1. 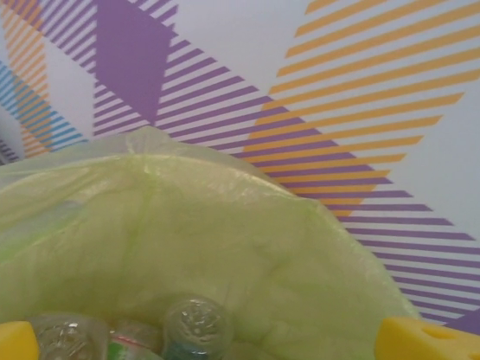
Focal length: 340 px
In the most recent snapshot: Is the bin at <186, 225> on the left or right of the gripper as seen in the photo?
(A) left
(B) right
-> A
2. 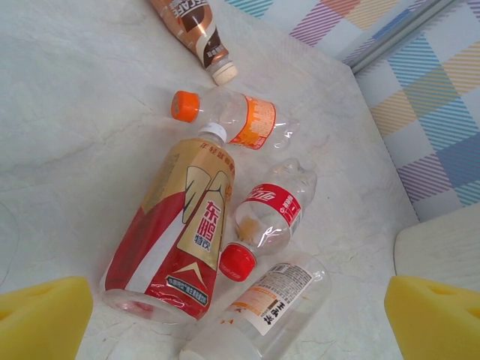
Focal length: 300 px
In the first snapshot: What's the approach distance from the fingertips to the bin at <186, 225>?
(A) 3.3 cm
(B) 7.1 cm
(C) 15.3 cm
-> C
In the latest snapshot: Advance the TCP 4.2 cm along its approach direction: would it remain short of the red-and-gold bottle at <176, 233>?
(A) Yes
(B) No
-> A
